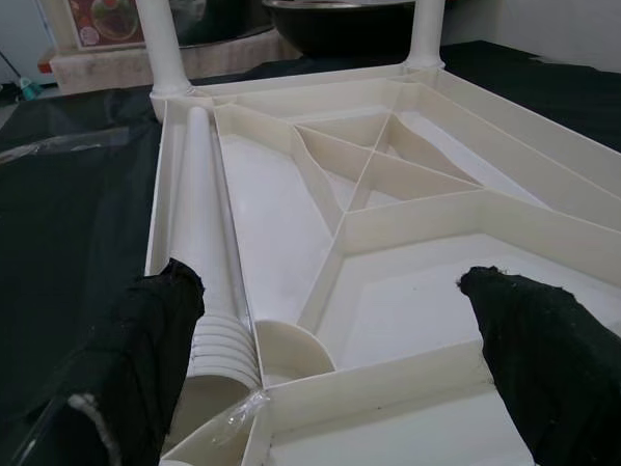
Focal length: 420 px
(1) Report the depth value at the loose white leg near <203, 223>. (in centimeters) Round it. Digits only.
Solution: 26
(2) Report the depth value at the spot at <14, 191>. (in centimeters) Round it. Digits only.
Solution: 37
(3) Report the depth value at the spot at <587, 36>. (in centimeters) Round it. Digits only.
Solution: 61
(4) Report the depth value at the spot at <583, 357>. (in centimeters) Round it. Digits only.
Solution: 7
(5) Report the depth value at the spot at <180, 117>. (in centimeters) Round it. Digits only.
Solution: 45
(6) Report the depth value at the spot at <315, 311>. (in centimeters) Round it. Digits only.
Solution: 22
